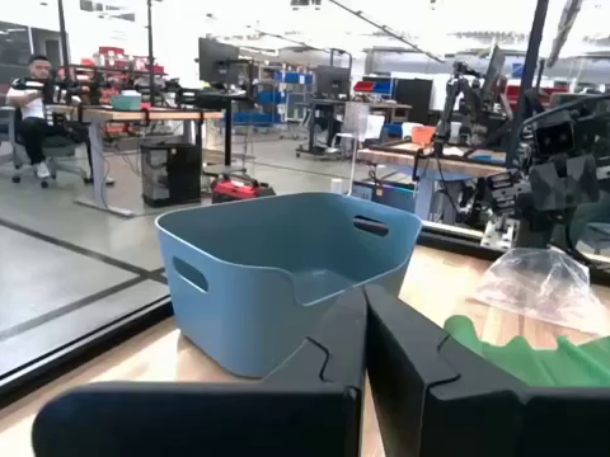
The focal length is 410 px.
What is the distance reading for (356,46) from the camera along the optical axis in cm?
489.8

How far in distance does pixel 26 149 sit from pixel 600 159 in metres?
4.208

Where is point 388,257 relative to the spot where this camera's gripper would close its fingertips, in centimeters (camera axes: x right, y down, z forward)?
(9.0, 1.6, 41.1)

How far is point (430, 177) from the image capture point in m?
2.155

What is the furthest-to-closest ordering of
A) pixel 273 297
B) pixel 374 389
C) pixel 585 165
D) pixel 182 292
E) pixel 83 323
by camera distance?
pixel 83 323, pixel 585 165, pixel 182 292, pixel 273 297, pixel 374 389

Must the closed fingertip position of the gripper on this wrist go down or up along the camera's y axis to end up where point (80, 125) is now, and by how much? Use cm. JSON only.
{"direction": "up", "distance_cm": 86.4}

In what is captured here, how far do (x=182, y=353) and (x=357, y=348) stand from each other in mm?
375

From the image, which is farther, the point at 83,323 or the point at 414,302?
the point at 83,323

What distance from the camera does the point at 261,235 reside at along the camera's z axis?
527mm

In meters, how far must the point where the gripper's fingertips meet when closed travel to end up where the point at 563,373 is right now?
0.384

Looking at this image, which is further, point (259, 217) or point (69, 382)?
point (259, 217)

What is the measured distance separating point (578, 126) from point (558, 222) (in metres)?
0.176

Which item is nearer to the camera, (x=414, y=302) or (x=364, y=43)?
(x=414, y=302)

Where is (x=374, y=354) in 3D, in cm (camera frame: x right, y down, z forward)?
(1.5, 2.7, 8.7)

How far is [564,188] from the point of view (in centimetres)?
47.5

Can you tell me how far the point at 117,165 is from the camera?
383.0 cm

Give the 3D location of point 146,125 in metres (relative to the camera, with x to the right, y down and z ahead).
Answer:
(-1.239, -0.813, 3.290)

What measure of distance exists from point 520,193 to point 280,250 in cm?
33.2

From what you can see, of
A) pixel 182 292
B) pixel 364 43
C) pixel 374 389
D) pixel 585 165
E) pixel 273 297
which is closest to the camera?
pixel 374 389

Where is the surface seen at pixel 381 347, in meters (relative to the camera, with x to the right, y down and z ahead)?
(0.016, 0.024, 0.082)

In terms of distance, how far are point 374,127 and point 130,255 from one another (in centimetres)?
233.5

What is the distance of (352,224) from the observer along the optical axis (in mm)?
558

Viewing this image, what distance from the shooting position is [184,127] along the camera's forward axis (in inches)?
147.81

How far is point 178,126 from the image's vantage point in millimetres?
3838

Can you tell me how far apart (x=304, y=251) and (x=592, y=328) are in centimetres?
37.6

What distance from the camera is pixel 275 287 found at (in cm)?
32.5

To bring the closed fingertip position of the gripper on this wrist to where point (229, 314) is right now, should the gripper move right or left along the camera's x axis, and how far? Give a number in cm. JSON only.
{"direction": "left", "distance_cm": 7.7}
